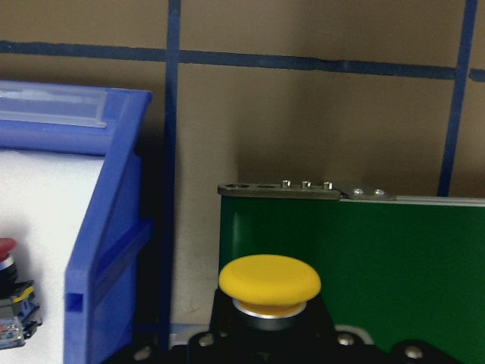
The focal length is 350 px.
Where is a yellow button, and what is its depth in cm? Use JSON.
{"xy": [260, 280], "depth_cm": 13.9}
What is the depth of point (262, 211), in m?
0.236
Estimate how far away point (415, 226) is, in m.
0.240
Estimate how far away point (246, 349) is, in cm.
12.6
